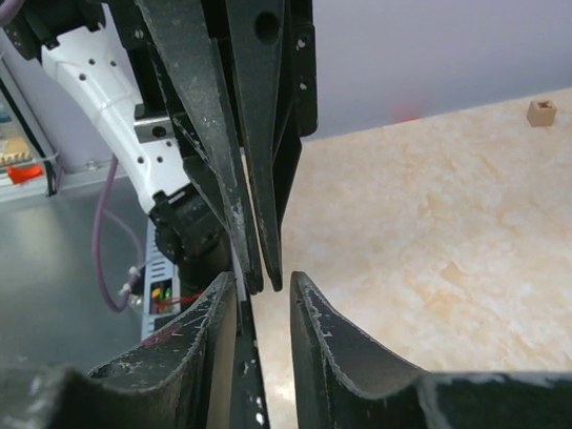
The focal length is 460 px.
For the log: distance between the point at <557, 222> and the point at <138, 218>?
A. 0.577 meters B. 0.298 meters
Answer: A. 0.577 meters
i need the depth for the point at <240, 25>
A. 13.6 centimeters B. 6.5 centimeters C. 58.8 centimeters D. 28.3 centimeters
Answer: A. 13.6 centimeters
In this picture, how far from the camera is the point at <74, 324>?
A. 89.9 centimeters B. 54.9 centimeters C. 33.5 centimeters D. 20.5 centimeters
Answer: B. 54.9 centimeters
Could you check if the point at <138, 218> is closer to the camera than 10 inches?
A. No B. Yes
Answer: A. No
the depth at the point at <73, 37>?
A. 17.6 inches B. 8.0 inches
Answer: A. 17.6 inches
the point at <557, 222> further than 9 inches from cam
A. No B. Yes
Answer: B. Yes
